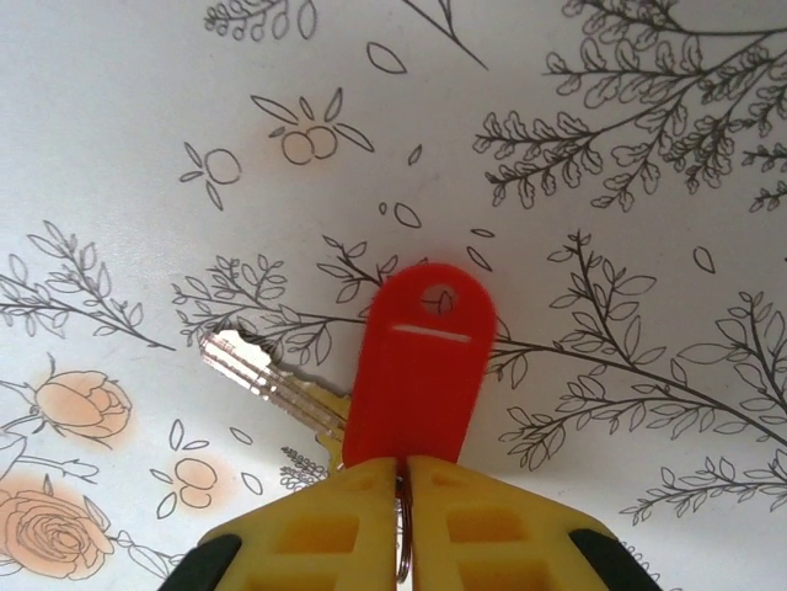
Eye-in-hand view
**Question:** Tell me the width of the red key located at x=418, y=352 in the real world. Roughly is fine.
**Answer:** Maybe 22 mm.

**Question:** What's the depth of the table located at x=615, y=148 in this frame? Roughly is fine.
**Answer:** The camera is 74 mm from the table located at x=615, y=148.

